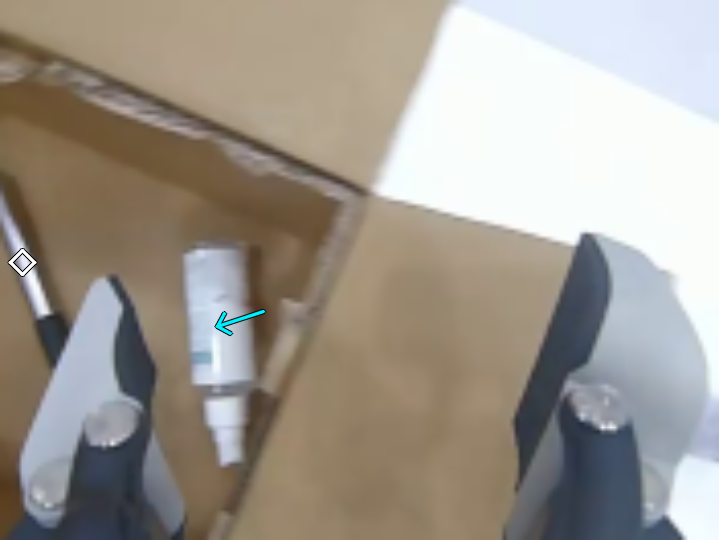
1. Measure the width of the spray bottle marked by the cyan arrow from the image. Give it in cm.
4 centimeters
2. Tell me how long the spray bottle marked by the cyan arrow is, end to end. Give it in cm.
13 centimeters
